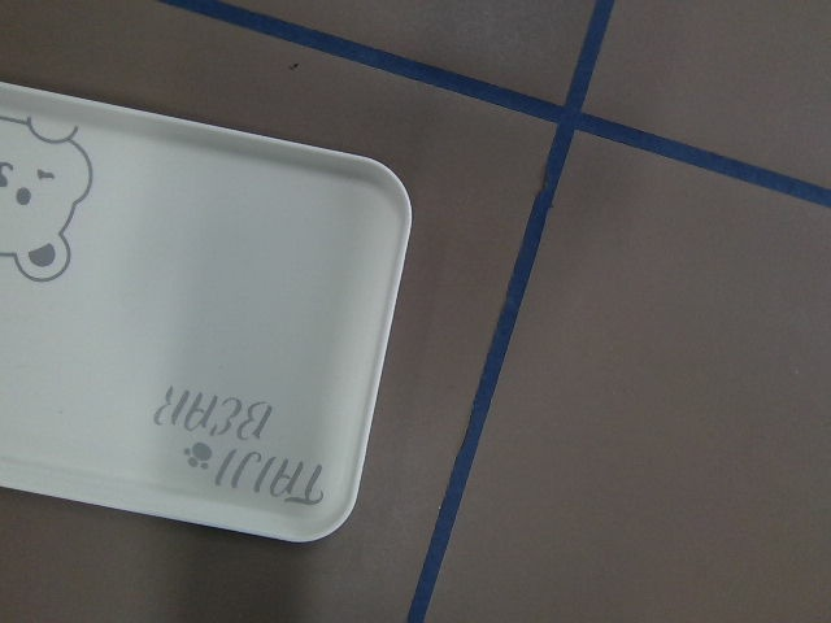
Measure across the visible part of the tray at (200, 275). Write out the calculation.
Actual span ≈ 22.6 cm
Opposite edges: (134, 510), (211, 126)
Span in the image = √((211 − 134)² + (510 − 126)²) = 392 px
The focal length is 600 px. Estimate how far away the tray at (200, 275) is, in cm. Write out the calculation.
Depth = focal length × actual span ÷ span in the image = 600 × 22.6 ÷ 392 = 34.6 cm
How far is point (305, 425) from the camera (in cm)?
35.3
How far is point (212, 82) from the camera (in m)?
0.340
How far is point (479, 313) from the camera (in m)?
0.352
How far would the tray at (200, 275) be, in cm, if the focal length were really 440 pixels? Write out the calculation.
Depth = focal length × actual span ÷ span in the image = 440 × 22.6 ÷ 392 = 25.4 cm
